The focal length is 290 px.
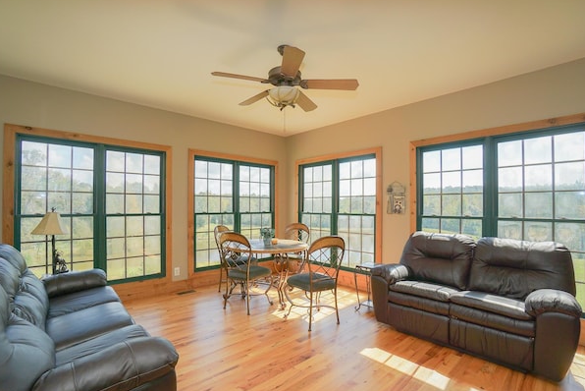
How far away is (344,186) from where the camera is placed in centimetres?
532

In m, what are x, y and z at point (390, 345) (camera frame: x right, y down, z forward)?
(0.99, 1.51, 2.91)

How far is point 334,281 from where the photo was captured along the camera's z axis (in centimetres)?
347

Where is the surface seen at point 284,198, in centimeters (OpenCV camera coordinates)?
(-18, 7, 626)

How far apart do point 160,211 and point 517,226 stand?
195 inches

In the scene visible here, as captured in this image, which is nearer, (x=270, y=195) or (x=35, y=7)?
(x=35, y=7)

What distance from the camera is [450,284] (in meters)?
3.19

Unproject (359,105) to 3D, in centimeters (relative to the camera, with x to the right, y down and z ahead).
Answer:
(103, -138, 440)

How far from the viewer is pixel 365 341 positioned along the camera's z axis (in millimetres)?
2992

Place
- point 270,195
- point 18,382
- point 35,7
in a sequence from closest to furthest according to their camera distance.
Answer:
point 18,382, point 35,7, point 270,195

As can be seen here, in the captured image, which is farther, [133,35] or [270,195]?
[270,195]

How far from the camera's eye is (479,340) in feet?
8.60

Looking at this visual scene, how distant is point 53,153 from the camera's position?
147 inches

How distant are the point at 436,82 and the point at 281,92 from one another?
212 cm

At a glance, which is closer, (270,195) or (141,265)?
(141,265)

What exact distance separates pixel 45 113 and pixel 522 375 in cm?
576

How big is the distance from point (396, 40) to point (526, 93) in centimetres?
186

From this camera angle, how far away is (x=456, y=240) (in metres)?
3.36

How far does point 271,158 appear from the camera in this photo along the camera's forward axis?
6.03 m

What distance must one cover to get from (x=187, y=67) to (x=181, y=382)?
305 centimetres

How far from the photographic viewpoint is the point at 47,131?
362 cm

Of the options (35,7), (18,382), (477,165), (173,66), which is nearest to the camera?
(18,382)

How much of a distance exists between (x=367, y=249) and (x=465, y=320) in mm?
2211
